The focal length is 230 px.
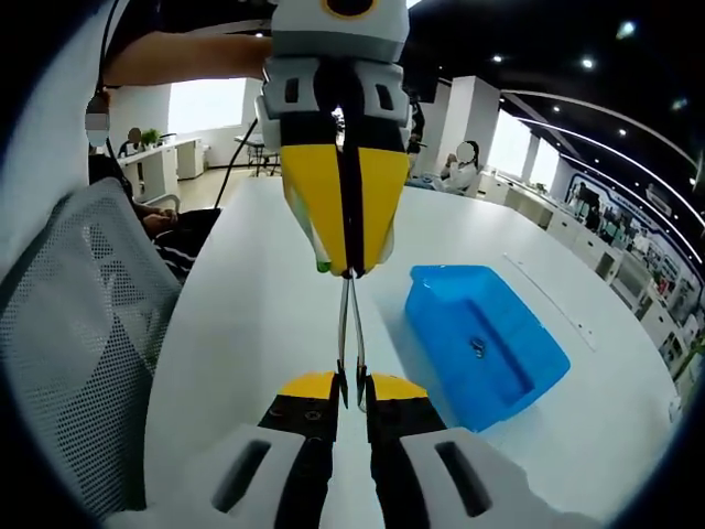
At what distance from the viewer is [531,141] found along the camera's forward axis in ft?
12.497

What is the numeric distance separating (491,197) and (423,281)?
322.8 cm

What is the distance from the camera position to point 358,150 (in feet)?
0.267

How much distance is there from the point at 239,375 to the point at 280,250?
19.2 cm

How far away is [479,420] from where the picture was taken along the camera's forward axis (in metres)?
0.125

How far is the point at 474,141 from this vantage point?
180.4 centimetres

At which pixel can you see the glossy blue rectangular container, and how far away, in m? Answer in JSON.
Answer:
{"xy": [431, 320], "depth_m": 0.198}

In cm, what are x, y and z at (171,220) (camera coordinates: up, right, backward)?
(18.3, -69.2, -66.6)

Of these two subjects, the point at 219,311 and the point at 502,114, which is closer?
the point at 219,311

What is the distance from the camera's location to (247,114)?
3.085 meters

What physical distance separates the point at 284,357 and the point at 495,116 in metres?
4.815

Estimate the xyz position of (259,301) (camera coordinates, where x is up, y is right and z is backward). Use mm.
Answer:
(-33, -99, -227)

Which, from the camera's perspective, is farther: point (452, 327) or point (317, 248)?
point (452, 327)

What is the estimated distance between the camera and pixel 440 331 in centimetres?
18.5

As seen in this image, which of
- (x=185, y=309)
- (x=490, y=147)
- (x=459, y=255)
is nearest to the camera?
(x=185, y=309)

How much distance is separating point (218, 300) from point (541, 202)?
3.334m

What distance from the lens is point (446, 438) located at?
5.1 centimetres

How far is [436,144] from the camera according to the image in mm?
3860
